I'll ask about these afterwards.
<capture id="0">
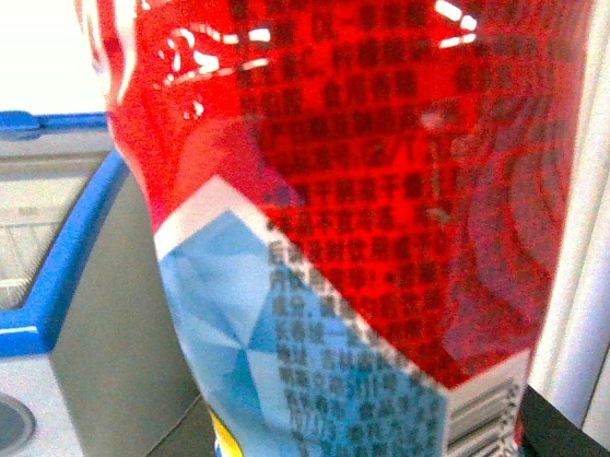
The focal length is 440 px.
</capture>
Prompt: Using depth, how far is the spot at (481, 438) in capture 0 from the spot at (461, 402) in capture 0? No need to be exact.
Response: 8 millimeters.

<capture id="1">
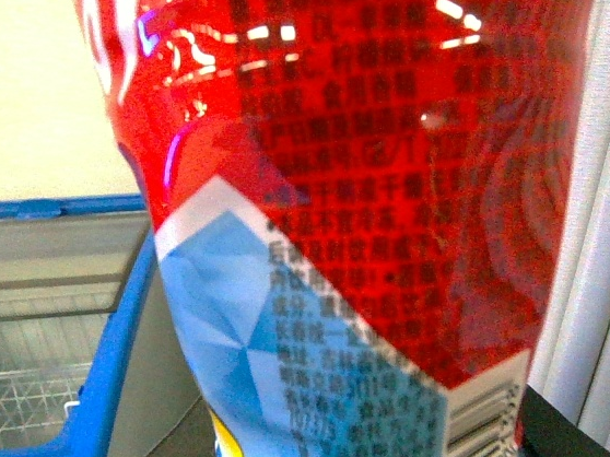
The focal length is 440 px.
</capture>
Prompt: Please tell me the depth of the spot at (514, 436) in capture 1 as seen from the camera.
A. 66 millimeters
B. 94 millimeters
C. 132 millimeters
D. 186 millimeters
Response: A. 66 millimeters

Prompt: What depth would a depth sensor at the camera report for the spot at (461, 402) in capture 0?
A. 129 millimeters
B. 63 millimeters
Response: B. 63 millimeters

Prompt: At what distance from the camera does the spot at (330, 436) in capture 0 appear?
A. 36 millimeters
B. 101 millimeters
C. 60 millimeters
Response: C. 60 millimeters

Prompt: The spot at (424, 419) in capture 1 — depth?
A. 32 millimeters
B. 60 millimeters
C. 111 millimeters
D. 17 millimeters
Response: B. 60 millimeters

